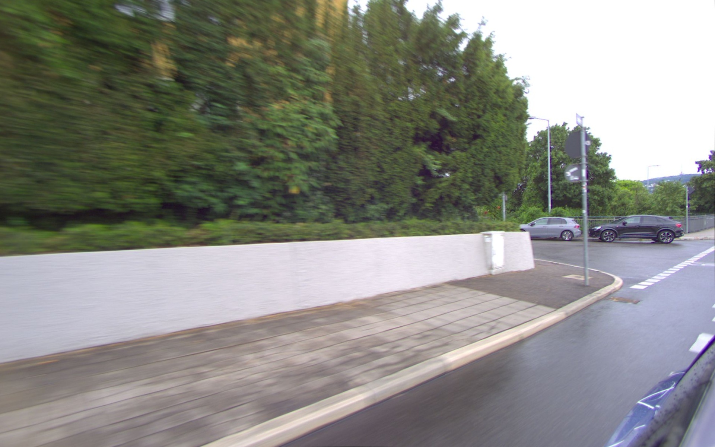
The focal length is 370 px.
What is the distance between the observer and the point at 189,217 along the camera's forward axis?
210 inches

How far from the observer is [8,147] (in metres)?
3.78

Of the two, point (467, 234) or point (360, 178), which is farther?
point (467, 234)

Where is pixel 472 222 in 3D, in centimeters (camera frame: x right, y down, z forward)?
(298, 9, 922)

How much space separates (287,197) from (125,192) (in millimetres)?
2388

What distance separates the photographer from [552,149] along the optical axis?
2802 cm

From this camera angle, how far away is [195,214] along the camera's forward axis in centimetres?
569

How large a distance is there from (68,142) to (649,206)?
210 feet

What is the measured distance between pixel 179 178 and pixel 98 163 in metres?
0.97

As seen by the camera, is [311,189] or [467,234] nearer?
[311,189]

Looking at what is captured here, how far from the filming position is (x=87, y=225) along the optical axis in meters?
4.33

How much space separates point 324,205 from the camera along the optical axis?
6491 millimetres

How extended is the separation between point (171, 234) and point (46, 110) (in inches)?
71.1

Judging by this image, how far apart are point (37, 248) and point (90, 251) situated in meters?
0.56

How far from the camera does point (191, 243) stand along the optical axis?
506 centimetres

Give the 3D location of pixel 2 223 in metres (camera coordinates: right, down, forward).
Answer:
(-3.96, 0.04, 4.18)

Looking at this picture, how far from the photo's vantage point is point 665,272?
34.1 ft

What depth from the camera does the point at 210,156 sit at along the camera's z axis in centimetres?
499

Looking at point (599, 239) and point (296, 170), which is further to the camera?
point (599, 239)

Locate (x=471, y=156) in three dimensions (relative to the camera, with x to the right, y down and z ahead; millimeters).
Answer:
(2843, -1445, 8828)

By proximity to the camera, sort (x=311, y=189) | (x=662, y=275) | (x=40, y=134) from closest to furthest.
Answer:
(x=40, y=134), (x=311, y=189), (x=662, y=275)

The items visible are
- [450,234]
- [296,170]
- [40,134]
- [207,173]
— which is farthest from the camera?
[450,234]

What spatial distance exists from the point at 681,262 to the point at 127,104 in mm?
16045
